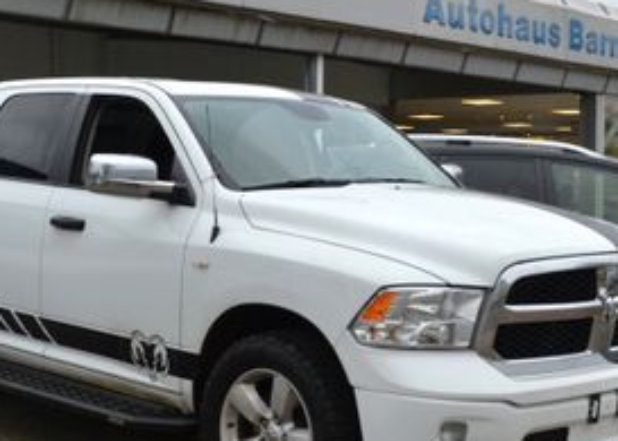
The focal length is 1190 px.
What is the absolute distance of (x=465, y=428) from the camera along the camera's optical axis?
4.31 meters

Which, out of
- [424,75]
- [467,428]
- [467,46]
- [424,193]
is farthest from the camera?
[424,75]

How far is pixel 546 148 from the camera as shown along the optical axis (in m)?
8.86

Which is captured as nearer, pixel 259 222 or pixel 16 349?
pixel 259 222

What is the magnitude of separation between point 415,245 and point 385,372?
1.66 ft

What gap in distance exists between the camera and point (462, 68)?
18.3m

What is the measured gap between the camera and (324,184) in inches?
215

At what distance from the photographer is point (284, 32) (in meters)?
15.4

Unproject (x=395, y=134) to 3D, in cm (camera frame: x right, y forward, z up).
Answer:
(47, 646, 47)

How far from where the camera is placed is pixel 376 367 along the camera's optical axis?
4398 mm

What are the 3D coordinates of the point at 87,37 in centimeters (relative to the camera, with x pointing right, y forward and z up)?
(-334, 1825, 279)

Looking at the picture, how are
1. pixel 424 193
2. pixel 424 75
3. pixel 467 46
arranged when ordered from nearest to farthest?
1. pixel 424 193
2. pixel 467 46
3. pixel 424 75

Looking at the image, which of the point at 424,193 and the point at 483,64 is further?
the point at 483,64

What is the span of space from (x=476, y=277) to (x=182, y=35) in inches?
413

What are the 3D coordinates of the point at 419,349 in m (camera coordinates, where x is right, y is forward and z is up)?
(0.41, 4.40, -0.48)

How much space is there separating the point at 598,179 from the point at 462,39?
951 cm

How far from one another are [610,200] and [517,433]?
14.9 feet

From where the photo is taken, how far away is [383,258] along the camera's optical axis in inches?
178

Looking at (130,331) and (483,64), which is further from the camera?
(483,64)

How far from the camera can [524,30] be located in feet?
62.3

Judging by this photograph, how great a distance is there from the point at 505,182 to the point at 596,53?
12708mm

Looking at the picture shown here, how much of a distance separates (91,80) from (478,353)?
9.80ft

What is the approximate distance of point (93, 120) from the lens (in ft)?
20.1
